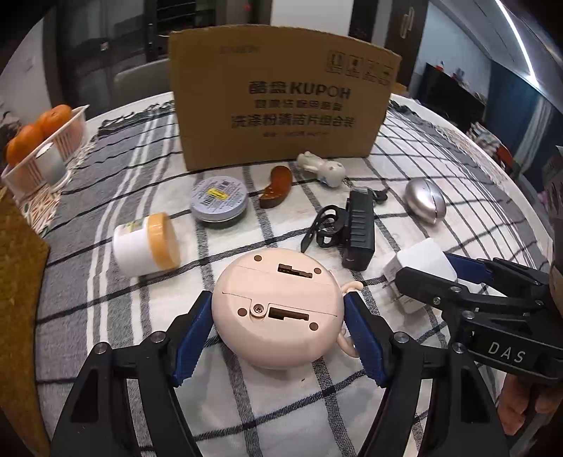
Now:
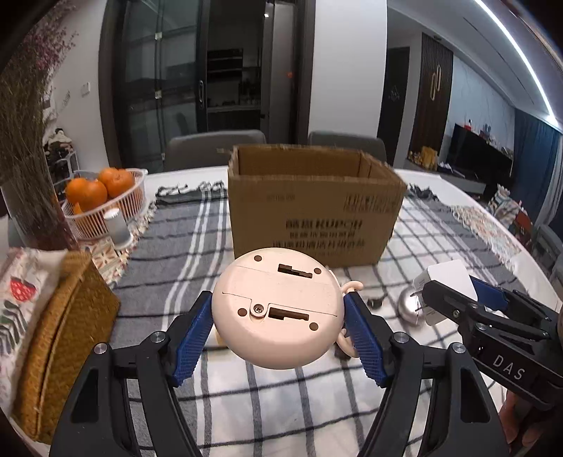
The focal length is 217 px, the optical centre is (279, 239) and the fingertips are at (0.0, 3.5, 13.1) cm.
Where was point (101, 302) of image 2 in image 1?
[23, 248]
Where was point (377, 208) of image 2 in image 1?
[368, 76]
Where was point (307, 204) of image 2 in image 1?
[276, 60]
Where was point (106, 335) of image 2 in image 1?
[33, 293]
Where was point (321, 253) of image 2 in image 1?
[298, 132]
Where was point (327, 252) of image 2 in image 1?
[306, 131]
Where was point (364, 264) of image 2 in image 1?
[353, 155]
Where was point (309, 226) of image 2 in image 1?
[281, 91]
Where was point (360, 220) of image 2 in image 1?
[348, 89]
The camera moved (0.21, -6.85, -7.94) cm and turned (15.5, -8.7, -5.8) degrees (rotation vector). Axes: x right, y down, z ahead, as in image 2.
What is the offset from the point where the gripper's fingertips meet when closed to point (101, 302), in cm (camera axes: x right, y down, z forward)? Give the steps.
In image 1: (23, 248)
Lens distortion: too large to triangulate
Estimated depth ≈ 20.2 cm
Right of the camera ≈ -23.0 cm
Down from the camera ≈ 8.3 cm
Offset = (right, down, depth) - fingertips = (-23.0, 8.3, 20.2) - (0.0, 3.5, 13.1) = (-23.0, 4.8, 7.1) cm
Would closing now pinch that exact spot? no
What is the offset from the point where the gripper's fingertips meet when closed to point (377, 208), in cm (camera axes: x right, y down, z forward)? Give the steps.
In image 1: (368, 76)
Lens distortion: too large to triangulate
Estimated depth ≈ 25.7 cm
Right of the camera ≈ 12.7 cm
Down from the camera ≈ -4.0 cm
Offset = (right, down, depth) - fingertips = (12.7, -4.0, 25.7) - (0.0, 3.5, 13.1) = (12.7, -7.5, 12.6) cm
Would closing now pinch that exact spot? no
